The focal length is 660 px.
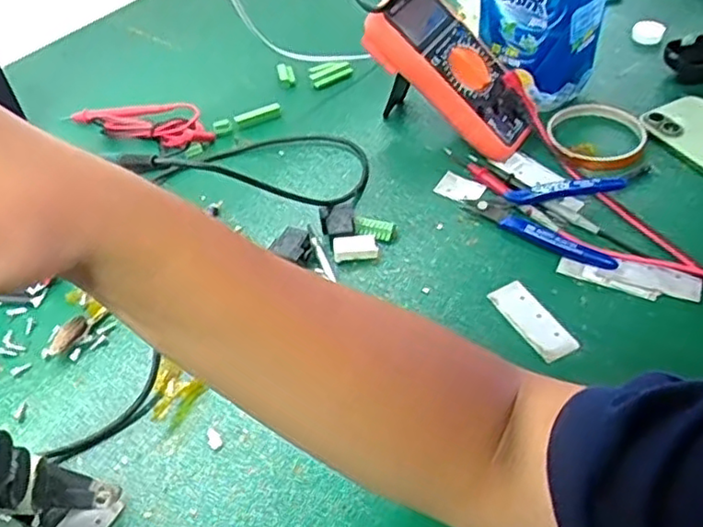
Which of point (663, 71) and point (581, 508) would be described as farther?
point (663, 71)

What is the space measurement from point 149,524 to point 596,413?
26.5 centimetres

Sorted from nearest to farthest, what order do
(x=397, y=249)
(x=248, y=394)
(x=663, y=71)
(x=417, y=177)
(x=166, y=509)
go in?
1. (x=248, y=394)
2. (x=166, y=509)
3. (x=397, y=249)
4. (x=417, y=177)
5. (x=663, y=71)

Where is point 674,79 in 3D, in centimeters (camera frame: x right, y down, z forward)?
(31.8, -18.1, 65.6)

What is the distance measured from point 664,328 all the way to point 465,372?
20.6 centimetres

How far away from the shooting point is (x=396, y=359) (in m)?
0.293

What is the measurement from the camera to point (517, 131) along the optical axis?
22.93 inches

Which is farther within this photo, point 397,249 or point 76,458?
point 397,249

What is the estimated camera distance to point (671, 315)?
0.468 meters

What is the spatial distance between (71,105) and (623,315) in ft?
2.354

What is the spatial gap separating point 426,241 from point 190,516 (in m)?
0.270

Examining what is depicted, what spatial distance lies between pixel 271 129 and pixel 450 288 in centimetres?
26.8

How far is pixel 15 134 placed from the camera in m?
0.189

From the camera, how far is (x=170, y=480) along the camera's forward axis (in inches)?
16.16

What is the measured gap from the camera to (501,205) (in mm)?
537

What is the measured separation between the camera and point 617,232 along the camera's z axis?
52.3 centimetres

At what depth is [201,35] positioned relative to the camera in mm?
773

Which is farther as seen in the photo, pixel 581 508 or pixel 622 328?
pixel 622 328

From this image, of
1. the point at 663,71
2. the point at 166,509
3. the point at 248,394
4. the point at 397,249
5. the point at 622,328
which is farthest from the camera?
the point at 663,71

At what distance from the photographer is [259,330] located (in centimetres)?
25.2

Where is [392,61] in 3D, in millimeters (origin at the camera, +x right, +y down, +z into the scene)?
(35, -176, 571)

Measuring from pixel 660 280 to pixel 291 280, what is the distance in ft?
1.082

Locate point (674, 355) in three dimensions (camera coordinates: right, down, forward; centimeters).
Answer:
(21.4, 6.1, 44.7)
